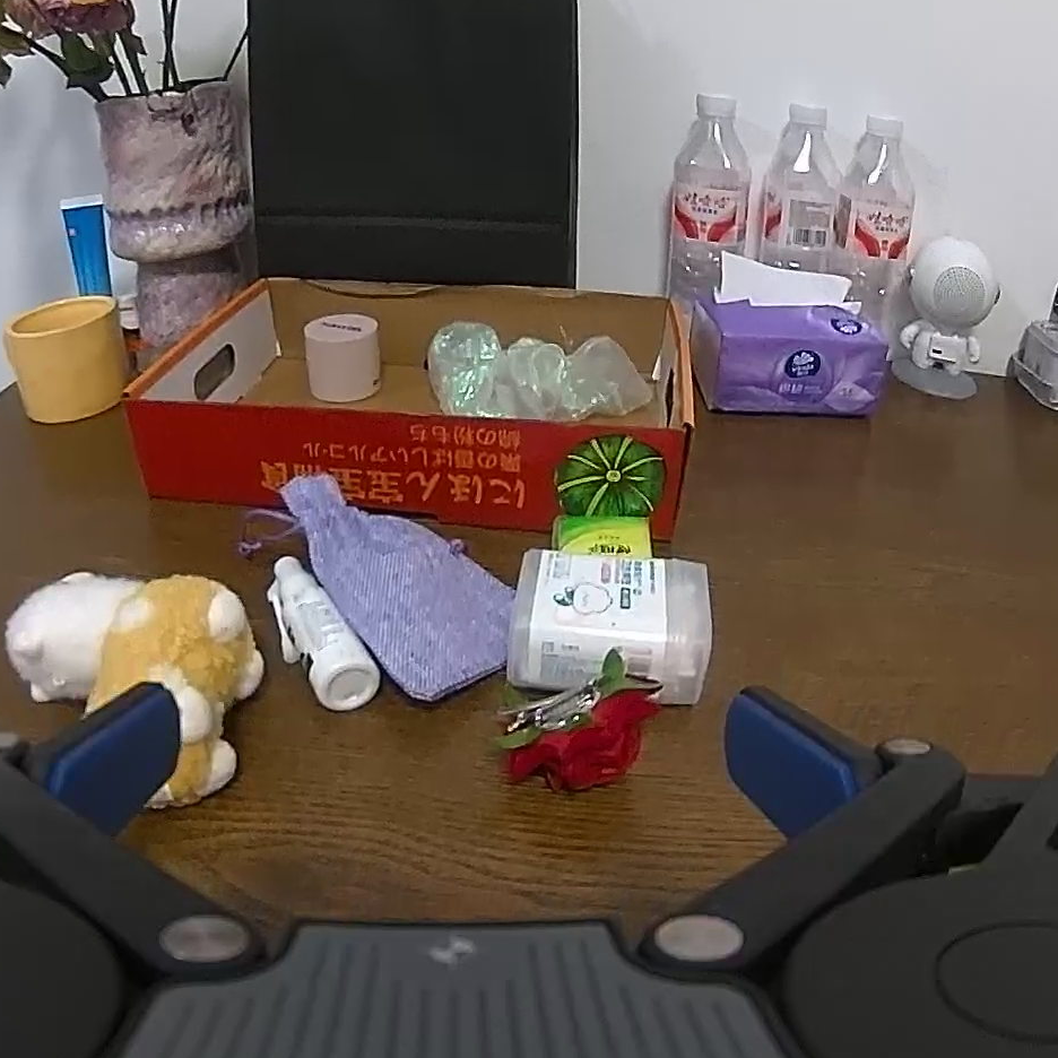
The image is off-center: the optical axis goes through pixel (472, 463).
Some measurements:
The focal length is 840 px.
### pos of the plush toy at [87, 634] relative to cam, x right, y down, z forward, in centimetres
(-15.1, 5.8, 32.0)

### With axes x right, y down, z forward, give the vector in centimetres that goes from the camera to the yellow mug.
(-29.1, -10.6, 58.3)

